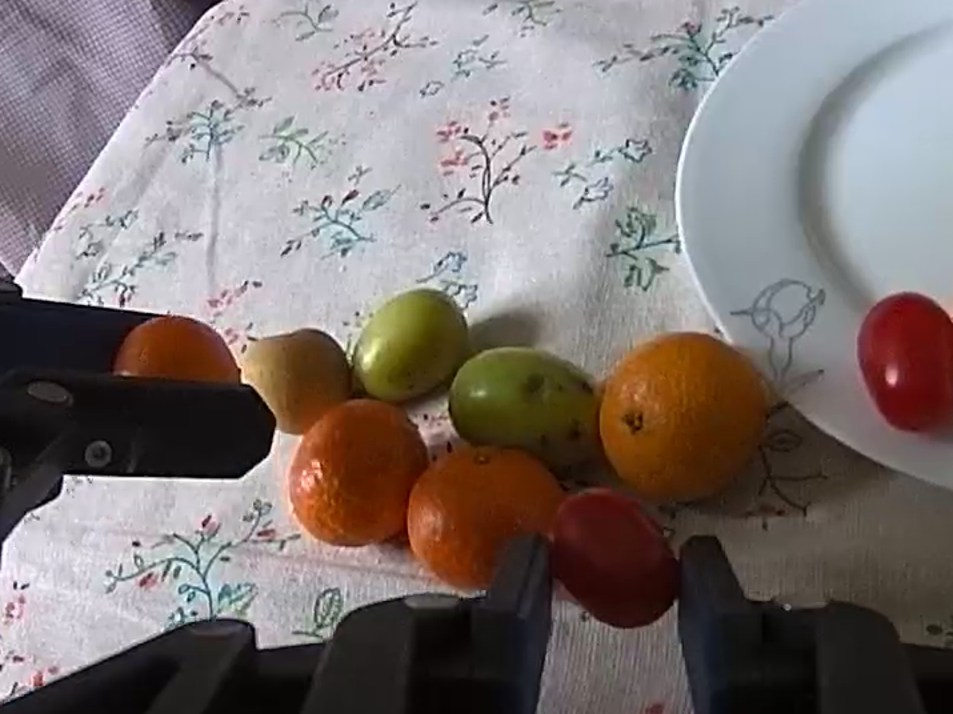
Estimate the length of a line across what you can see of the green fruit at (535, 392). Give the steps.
Physical span: about 2.2 cm
Endpoints: (517, 449), (548, 351)
Span in pixels = sqrt((548 - 517)^2 + (449 - 351)^2) = 103 px
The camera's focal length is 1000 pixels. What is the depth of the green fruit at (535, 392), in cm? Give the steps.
Distance = focal length * physical span / span in pixels = 1000 * 2.2 / 103 = 21.4 cm
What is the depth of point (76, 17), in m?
0.538
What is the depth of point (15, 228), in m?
0.597
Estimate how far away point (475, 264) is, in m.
0.276
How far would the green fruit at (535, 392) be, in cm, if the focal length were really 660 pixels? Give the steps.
Distance = focal length * physical span / span in pixels = 660 * 2.2 / 103 = 14.1 cm
